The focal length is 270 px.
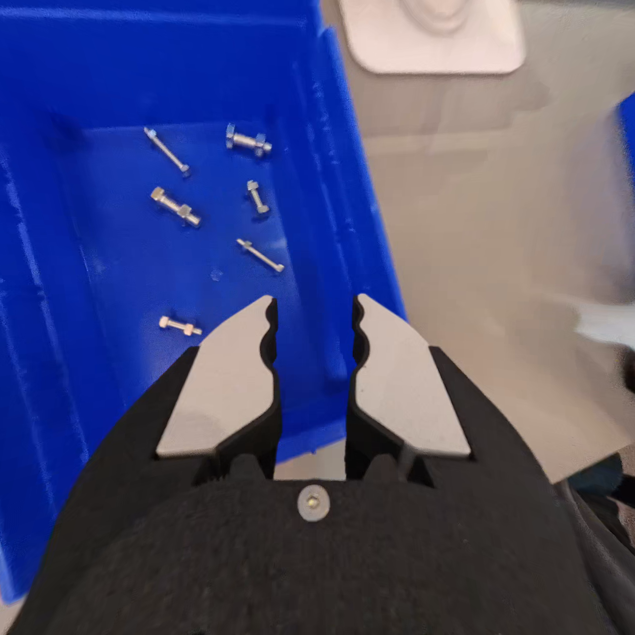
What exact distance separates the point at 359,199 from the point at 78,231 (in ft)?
0.700

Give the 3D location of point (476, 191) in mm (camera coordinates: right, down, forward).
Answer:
(180, -143, 301)

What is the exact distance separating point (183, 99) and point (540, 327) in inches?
16.70

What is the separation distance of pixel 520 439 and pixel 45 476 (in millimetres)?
202

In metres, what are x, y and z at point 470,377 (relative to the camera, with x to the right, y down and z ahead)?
(0.166, 0.065, 0.289)

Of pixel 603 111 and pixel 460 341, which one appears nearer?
pixel 460 341

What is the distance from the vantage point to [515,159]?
0.317 meters

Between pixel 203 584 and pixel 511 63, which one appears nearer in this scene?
pixel 203 584

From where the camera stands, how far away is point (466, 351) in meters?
0.289

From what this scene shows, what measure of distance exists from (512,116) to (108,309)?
472 mm

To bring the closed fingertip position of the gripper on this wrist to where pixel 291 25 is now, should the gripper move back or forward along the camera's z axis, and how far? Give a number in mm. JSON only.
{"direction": "forward", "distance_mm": 31}

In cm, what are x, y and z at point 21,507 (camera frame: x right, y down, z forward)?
(-13.3, 8.5, 12.0)

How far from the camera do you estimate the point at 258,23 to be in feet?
0.557

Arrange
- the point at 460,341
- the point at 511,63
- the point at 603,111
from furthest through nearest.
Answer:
1. the point at 603,111
2. the point at 511,63
3. the point at 460,341

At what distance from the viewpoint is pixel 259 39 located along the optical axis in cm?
17.9

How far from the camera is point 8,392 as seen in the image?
125mm

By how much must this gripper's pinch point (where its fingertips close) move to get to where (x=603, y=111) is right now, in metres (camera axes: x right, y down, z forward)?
(0.384, -0.266, 0.213)

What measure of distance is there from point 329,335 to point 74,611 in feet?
0.721

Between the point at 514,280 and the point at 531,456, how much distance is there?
31.5cm

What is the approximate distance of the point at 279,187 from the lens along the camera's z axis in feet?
0.803

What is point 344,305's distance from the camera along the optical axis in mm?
219

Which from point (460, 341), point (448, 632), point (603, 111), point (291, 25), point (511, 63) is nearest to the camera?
point (448, 632)

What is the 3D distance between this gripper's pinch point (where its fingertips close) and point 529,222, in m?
0.324

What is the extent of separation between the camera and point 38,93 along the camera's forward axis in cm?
17.7

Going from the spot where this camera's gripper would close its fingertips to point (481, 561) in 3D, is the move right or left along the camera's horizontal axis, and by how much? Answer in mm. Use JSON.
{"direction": "right", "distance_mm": 27}

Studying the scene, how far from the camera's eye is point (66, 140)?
206mm

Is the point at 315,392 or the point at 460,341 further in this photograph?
the point at 460,341
